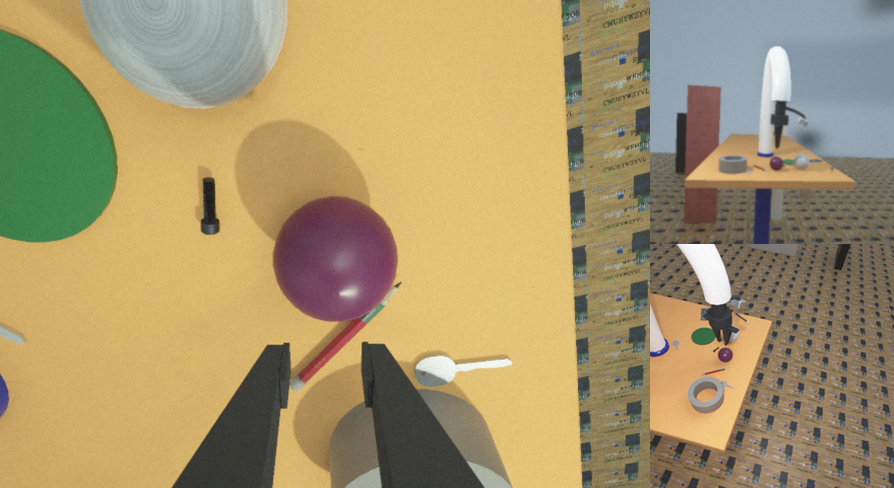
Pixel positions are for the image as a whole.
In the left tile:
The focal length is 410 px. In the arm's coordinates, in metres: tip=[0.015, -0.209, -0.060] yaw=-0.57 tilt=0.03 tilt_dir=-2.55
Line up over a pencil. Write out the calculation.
Pencil: at (338, 344)
Where the gripper would land: (326, 292)
Gap right in the picture ≈ 0.007 m
Gap up in the picture ≈ -0.069 m
Picture right, in the arm's axes = (cos(yaw), sin(yaw)) = (cos(-0.57), sin(-0.57)) = (0.842, -0.540)
Picture up, in the arm's axes = (-sin(yaw), cos(yaw)) = (0.540, 0.842)
Move = gap right × picture right + gap up × picture up = 0.007 × (0.842, -0.540) + (-0.069) × (0.540, 0.842) = (-0.031, -0.062) m
Goal = tip + move = (0.015, -0.209) + (-0.031, -0.062) = (-0.016, -0.271) m
Distance to move = √((-0.031)² + (-0.062)²) = 0.069 m
Lined up already (within 0.02 m)? 0.069 ≥ 0.02, so no
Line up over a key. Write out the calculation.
Key: at (446, 368)
Where the gripper would land: (326, 292)
Gap right in the picture ≈ 0.072 m
Gap up in the picture ≈ -0.092 m
Picture right, in the arm's axes = (cos(yaw), sin(yaw)) = (cos(-0.57), sin(-0.57)) = (0.842, -0.540)
Picture up, in the arm's axes = (-sin(yaw), cos(yaw)) = (0.540, 0.842)
Move = gap right × picture right + gap up × picture up = 0.072 × (0.842, -0.540) + (-0.092) × (0.540, 0.842) = (0.011, -0.116) m
Goal = tip + move = (0.015, -0.209) + (0.011, -0.116) = (0.026, -0.325) m
Distance to move = √(0.011² + (-0.116)²) = 0.117 m
Lined up already (within 0.02 m)? 0.117 ≥ 0.02, so no
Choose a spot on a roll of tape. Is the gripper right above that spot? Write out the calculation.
Roll of tape: at (453, 417)
Where the gripper would land: (326, 292)
Gap right in the picture ≈ 0.075 m
Gap up in the picture ≈ -0.116 m
Picture right, in the arm's axes = (cos(yaw), sin(yaw)) = (cos(-0.57), sin(-0.57)) = (0.842, -0.540)
Picture up, in the arm's axes = (-sin(yaw), cos(yaw)) = (0.540, 0.842)
Move = gap right × picture right + gap up × picture up = 0.075 × (0.842, -0.540) + (-0.116) × (0.540, 0.842) = (0.001, -0.138) m
Goal = tip + move = (0.015, -0.209) + (0.001, -0.138) = (0.016, -0.347) m
Distance to move = √(0.001² + (-0.138)²) = 0.138 m
Lined up (within 0.02 m)? 0.138 ≥ 0.02, so no
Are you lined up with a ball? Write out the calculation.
Ball: at (335, 258)
Where the gripper would land: (326, 292)
Gap right in the picture ≈ 0.004 m
Gap up in the picture ≈ 0.013 m
Picture right, in the arm's axes = (cos(yaw), sin(yaw)) = (cos(-0.57), sin(-0.57)) = (0.842, -0.540)
Picture up, in the arm's axes = (-sin(yaw), cos(yaw)) = (0.540, 0.842)
Move = gap right × picture right + gap up × picture up = 0.004 × (0.842, -0.540) + 0.013 × (0.540, 0.842) = (0.010, 0.009) m
Goal = tip + move = (0.015, -0.209) + (0.010, 0.009) = (0.025, -0.200) m
Distance to move = √(0.010² + 0.009²) = 0.013 m
Lined up (within 0.02 m)? 0.013 < 0.02, so yes
